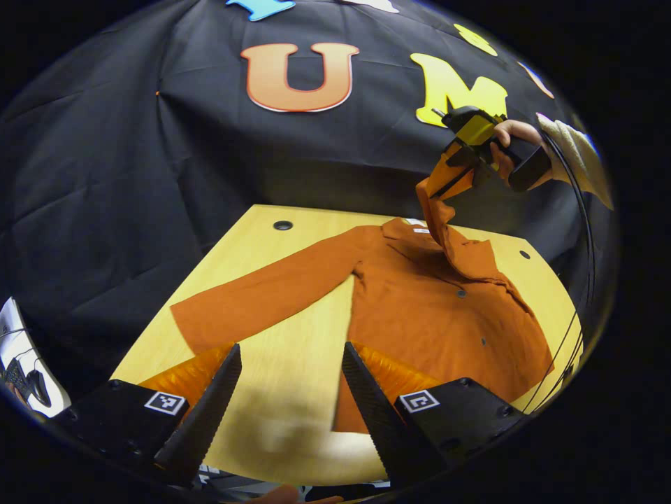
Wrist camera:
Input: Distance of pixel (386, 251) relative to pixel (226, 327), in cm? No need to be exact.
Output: 39 centimetres.
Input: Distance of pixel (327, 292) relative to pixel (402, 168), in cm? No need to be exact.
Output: 42 centimetres.
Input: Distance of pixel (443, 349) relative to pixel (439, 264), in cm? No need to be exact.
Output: 26 centimetres.
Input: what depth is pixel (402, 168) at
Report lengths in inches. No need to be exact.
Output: 22 inches.
